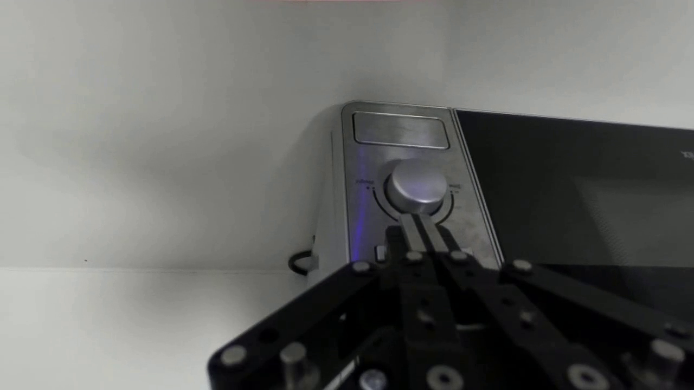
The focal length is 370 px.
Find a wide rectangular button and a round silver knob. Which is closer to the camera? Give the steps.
Wide rectangular button: at (402, 130), depth ~ 23.1 cm
Round silver knob: at (416, 186), depth ~ 19.1 cm
Comparison: 19.1 < 23.1
Answer: round silver knob
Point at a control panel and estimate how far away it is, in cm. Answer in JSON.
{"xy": [360, 227], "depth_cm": 18.5}
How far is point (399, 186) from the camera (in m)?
0.190
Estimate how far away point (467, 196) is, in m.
0.206
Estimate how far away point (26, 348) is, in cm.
39.7
